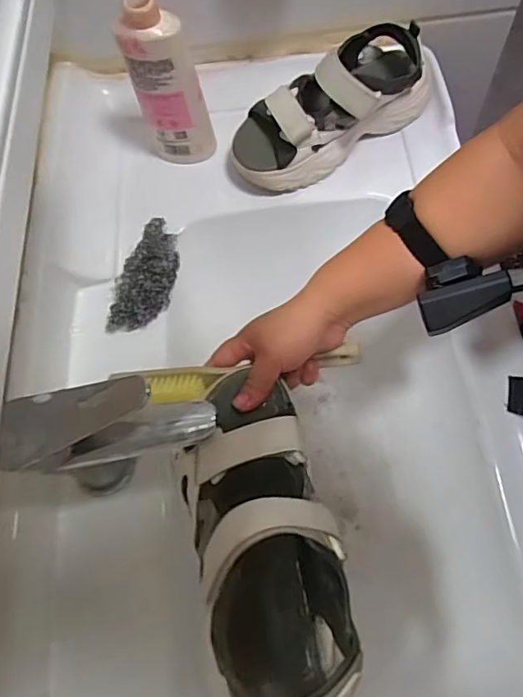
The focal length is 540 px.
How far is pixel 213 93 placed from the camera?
641mm

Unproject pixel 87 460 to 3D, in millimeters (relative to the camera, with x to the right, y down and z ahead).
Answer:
(-116, 70, 411)

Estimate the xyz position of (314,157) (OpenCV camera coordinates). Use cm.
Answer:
(5.8, -21.2, 56.5)

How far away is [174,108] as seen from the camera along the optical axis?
538 mm

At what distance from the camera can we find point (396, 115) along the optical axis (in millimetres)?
578

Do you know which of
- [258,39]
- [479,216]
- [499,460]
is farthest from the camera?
[258,39]

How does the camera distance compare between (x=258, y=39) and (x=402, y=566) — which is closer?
(x=402, y=566)

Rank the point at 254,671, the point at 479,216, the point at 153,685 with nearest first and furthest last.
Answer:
1. the point at 479,216
2. the point at 254,671
3. the point at 153,685

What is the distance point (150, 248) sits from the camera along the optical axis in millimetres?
546

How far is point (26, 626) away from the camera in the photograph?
48.2cm

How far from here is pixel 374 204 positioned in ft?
1.947

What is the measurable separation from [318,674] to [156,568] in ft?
0.569

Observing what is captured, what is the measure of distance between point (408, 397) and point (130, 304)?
0.304 m

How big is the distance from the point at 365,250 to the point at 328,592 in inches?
9.50

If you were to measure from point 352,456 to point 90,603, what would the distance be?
0.266m

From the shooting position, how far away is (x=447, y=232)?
38.6cm

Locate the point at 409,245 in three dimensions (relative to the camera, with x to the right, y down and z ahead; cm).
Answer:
(11.5, -8.1, 40.3)

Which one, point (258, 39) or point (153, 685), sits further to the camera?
point (258, 39)

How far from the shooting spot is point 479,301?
38.4 cm

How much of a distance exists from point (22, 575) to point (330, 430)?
0.980 feet

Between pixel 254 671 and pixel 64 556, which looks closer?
pixel 254 671

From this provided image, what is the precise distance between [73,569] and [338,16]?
621mm

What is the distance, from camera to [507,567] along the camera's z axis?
0.514 m
